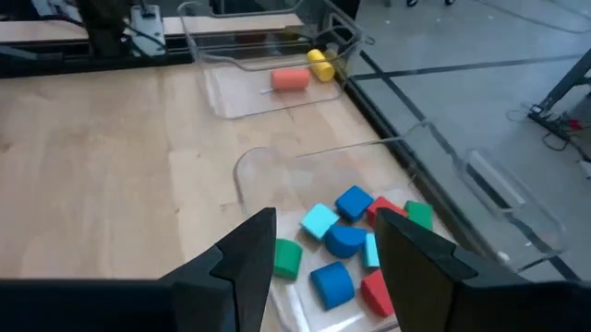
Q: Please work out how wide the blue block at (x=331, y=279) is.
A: Maybe 3.2 cm.
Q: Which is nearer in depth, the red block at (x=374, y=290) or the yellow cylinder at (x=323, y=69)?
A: Pretty sure it's the red block.
